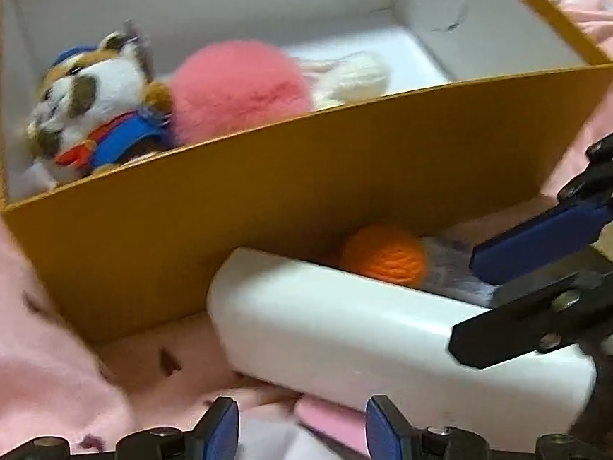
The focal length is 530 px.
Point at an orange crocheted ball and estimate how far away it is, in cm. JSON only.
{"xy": [382, 254], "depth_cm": 24.4}
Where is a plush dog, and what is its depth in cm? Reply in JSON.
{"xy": [99, 113], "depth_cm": 21.0}
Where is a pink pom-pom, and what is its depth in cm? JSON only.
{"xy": [229, 87], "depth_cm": 21.7}
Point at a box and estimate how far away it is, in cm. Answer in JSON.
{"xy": [496, 81], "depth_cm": 20.1}
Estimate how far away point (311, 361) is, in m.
0.214
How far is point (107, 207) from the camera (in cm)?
17.1
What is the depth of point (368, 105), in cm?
18.5
